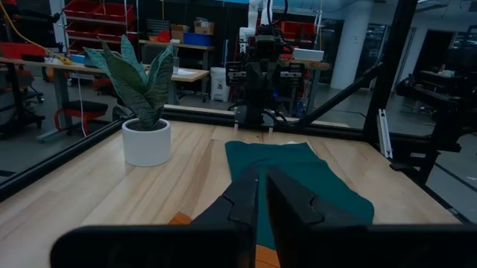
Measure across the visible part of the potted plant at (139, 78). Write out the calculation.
Actual span ≈ 25.5 cm
Edge pixels: (123, 35), (168, 157)
Span in the image = √((168 - 123)² + (157 - 35)²) = 130 px
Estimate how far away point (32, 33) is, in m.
2.43
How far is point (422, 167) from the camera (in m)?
0.78
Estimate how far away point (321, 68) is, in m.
2.46
